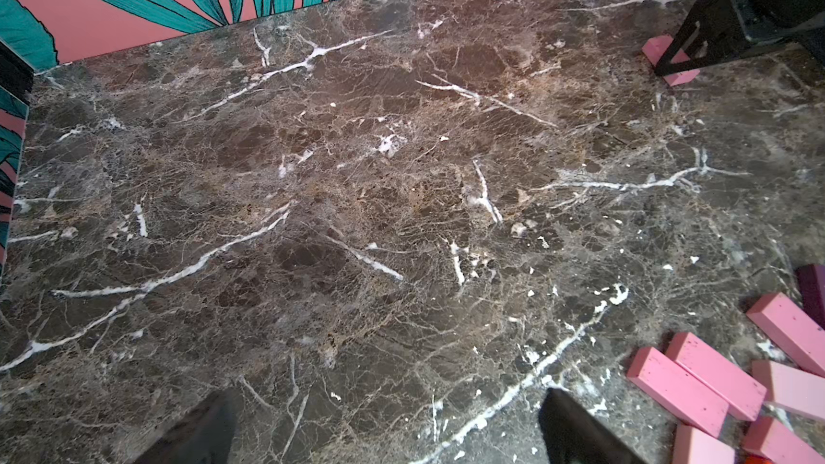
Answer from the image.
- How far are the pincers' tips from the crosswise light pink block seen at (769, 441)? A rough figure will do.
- 0.33 m
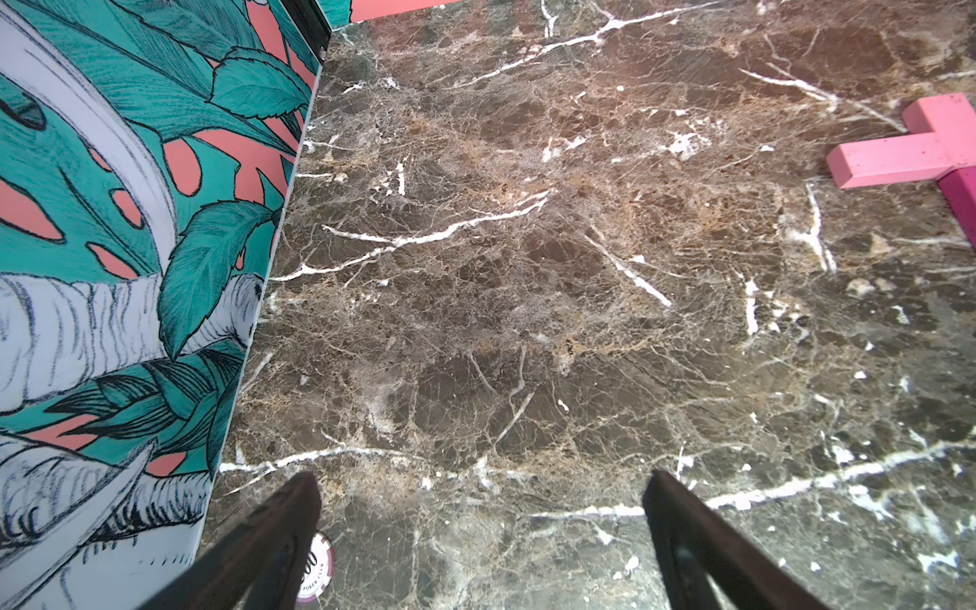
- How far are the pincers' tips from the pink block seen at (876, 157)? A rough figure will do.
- 0.36 m
